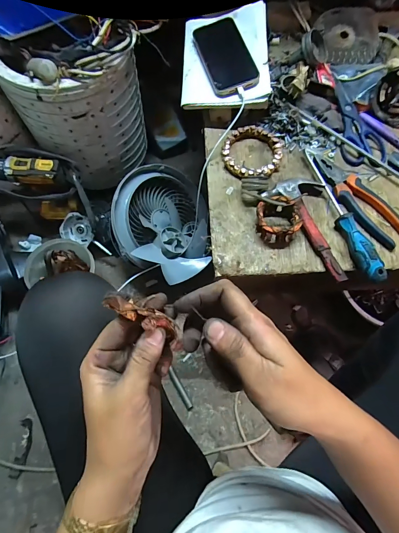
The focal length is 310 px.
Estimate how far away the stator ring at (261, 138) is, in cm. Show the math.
Opposite edges: (221, 152), (282, 152)
Physical span across the view ≈ 10.6 cm
Span in pixels = 282 - 221 = 61 px
Distance from the camera = focal length × physical span / span in pixels = 310 × 10.6 / 61 = 53.9 cm
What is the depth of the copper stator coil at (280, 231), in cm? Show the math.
Opposite edges: (279, 195), (279, 248)
Physical span across the view ≈ 8.1 cm
Span in pixels = 248 - 195 = 53 px
Distance from the camera = focal length × physical span / span in pixels = 310 × 8.1 / 53 = 47.4 cm
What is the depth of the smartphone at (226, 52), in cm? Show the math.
Opposite edges: (208, 24), (237, 92)
Physical span across the view ≈ 12.9 cm
Span in pixels = √((237 - 208)² + (92 - 24)²) = 74 px
Distance from the camera = focal length × physical span / span in pixels = 310 × 12.9 / 74 = 54.0 cm
